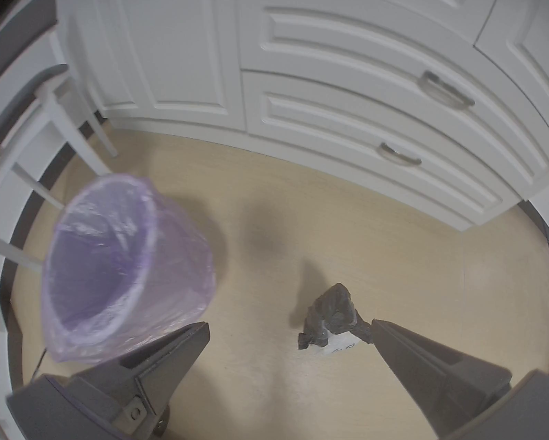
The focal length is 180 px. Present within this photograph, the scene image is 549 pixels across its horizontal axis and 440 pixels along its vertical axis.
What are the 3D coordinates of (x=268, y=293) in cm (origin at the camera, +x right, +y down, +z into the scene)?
(-1.4, 16.1, 37.1)

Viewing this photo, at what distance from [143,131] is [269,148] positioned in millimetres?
598

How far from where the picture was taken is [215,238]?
1.420 feet

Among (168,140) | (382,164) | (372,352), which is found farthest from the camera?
(168,140)

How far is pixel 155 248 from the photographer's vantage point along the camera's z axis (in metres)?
0.167

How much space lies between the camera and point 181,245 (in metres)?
0.212

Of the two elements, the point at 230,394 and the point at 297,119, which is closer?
the point at 230,394

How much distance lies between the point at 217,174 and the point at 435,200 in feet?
2.163

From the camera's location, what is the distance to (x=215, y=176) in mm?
520

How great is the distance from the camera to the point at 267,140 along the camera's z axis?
0.499 m

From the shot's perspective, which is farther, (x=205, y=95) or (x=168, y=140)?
(x=168, y=140)

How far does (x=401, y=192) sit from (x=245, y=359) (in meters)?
0.595

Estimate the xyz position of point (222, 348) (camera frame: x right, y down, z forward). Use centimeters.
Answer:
(-11.4, 26.6, 31.4)

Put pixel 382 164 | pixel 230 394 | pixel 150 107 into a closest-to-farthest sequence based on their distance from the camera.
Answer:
pixel 230 394
pixel 382 164
pixel 150 107

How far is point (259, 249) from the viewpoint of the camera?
41.9cm

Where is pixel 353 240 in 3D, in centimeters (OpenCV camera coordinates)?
(20.3, 5.1, 43.0)

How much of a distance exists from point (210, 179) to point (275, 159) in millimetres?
208

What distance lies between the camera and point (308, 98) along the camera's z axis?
1.126 feet

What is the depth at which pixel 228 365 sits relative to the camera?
0.296 m

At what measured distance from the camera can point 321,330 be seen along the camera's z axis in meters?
0.244

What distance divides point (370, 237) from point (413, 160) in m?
0.222

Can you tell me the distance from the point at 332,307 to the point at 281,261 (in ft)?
0.660

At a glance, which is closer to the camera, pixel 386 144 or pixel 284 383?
pixel 284 383
